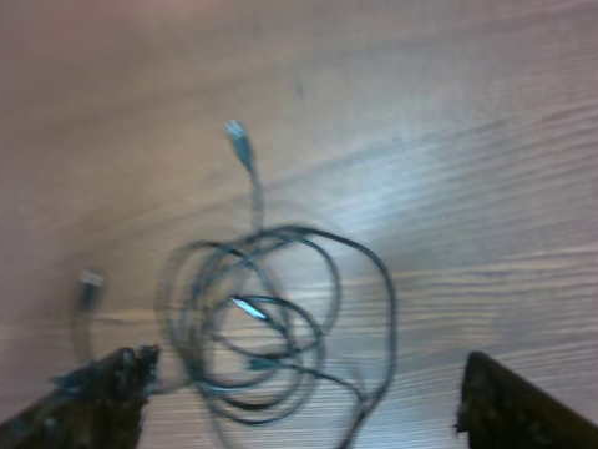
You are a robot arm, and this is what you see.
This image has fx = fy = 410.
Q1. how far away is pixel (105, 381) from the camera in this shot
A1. 0.075 metres.

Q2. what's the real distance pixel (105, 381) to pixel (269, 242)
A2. 0.315 metres.

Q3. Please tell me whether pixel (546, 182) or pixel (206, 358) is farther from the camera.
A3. Pixel (206, 358).

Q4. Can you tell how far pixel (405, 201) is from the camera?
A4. 0.366 metres.

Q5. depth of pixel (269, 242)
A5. 0.390 metres.

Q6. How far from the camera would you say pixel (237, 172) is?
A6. 0.400 metres.

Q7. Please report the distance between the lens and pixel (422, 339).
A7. 0.358 metres.

